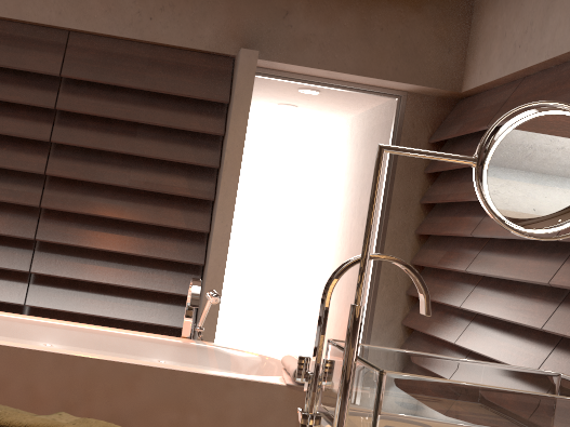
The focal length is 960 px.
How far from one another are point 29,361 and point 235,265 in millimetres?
2940

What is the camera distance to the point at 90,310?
5.40 meters

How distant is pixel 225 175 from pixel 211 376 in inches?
93.4

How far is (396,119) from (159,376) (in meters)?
3.37

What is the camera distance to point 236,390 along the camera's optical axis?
3109mm

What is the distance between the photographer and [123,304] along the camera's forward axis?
547cm

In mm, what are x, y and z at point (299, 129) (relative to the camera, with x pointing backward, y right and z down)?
(-5961, 84, -521)

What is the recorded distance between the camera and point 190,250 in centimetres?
552

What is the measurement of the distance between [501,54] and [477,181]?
4155 mm

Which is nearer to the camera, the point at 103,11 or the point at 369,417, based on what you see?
the point at 369,417

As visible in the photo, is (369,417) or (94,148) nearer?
(369,417)

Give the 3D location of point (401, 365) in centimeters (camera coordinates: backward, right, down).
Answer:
(-163, 19, 26)

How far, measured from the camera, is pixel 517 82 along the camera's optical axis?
5175 mm

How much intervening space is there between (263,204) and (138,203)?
0.83 meters

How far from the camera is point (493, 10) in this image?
550cm

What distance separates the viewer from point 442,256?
554cm

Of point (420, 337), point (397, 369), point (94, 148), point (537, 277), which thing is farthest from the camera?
point (420, 337)

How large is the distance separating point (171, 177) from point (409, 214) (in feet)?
5.01

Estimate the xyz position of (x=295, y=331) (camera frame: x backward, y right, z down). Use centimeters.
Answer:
(-595, 6, 73)

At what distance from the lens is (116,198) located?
548 centimetres

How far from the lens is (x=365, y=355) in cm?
162

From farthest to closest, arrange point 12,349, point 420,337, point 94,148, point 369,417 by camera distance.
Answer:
point 420,337 > point 94,148 > point 12,349 > point 369,417
